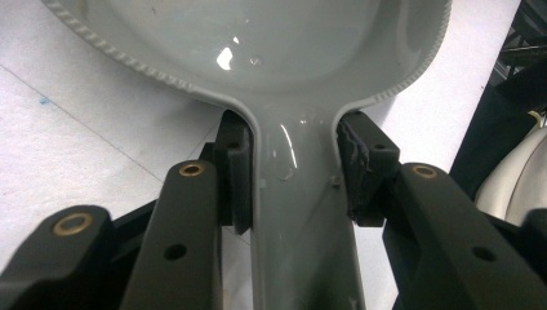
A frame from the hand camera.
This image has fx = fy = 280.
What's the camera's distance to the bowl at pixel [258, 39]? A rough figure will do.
about 12 cm
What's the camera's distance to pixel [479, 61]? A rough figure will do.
about 17 cm
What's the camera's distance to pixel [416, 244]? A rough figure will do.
about 7 cm
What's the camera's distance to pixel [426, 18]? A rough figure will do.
about 12 cm
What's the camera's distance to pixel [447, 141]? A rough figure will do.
about 15 cm
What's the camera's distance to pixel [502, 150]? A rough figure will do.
about 28 cm
